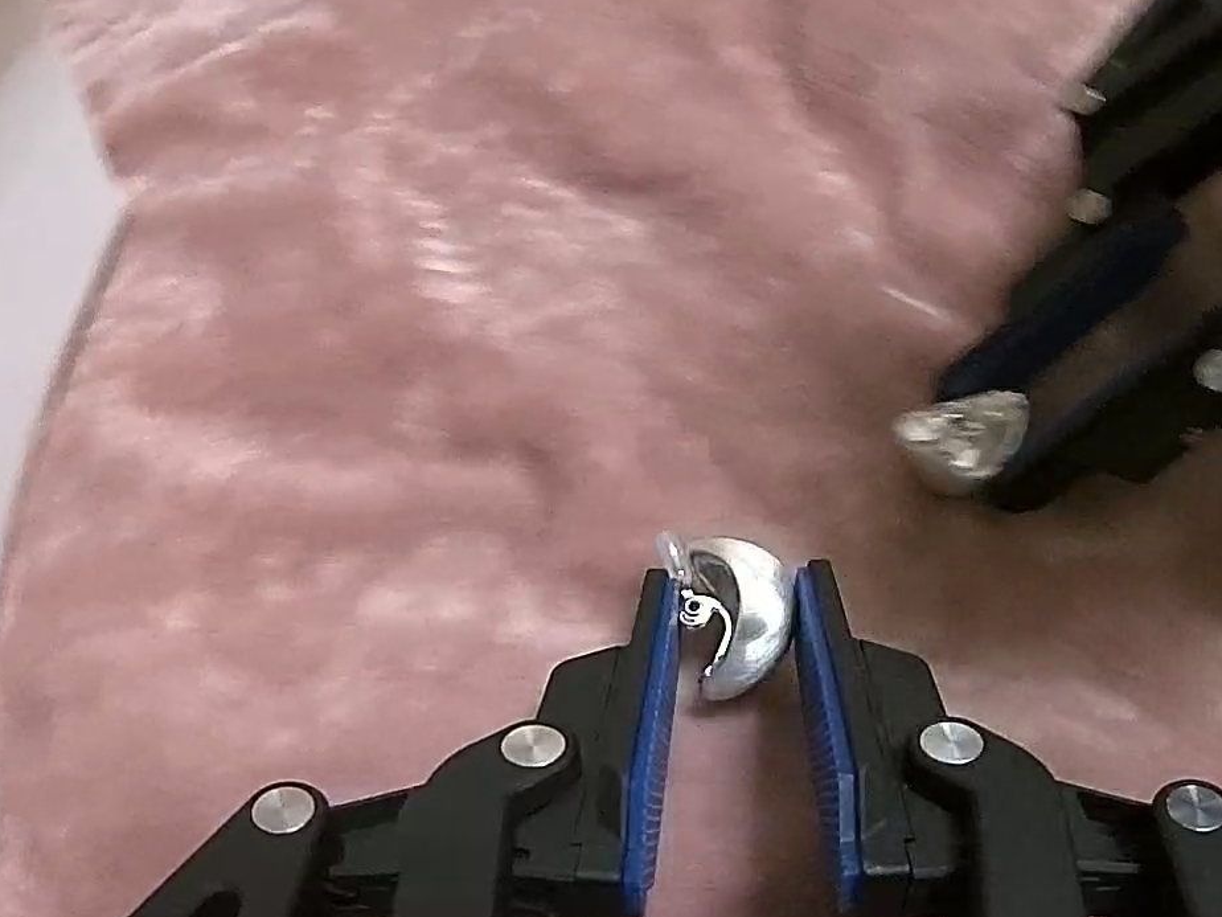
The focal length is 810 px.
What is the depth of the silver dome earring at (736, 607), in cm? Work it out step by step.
Real span ≈ 2.3 cm
Endpoints: (716, 537), (759, 683)
Span in the image = √((759 − 716)² + (683 − 537)²) = 152 px
Distance from the camera = focal length × real span ÷ span in the image = 810 × 2.3 ÷ 152 = 12.3 cm
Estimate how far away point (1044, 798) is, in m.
0.067
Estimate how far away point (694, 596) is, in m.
0.118
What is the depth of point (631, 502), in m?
0.148
